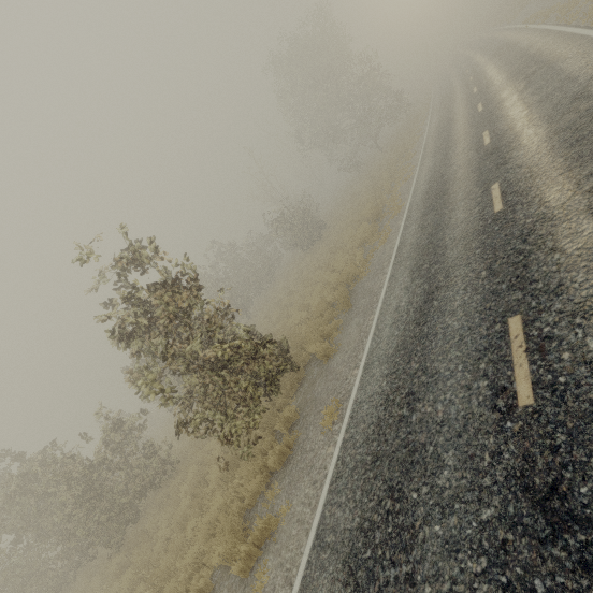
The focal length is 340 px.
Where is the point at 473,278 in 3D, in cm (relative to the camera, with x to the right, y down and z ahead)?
(334, -33, 628)

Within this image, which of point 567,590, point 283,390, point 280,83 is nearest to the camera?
point 567,590

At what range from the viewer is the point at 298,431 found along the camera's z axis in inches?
339

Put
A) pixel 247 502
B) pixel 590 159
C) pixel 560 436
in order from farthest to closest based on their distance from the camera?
pixel 247 502 → pixel 590 159 → pixel 560 436

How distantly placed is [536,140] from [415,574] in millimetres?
9322

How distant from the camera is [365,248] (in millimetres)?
15441

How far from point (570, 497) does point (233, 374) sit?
657 cm

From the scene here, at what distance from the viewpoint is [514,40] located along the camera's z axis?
1945 centimetres

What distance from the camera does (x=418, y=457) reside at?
179 inches

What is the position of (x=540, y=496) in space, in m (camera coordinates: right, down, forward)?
(2.24, 1.83, 3.02)

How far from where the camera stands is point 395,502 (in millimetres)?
4369

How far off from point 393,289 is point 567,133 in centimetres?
507

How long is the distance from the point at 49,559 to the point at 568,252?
2275cm

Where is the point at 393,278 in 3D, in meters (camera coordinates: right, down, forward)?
(2.83, -0.51, 9.76)

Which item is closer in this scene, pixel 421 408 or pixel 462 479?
pixel 462 479

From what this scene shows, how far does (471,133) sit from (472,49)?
96.7ft

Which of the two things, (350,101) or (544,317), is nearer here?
(544,317)

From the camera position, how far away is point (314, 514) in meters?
5.89

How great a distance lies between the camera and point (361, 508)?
15.8ft

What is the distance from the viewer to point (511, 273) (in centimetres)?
545

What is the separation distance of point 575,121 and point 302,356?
9404 mm

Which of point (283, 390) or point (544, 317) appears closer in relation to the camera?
point (544, 317)

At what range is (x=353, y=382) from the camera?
7872 millimetres
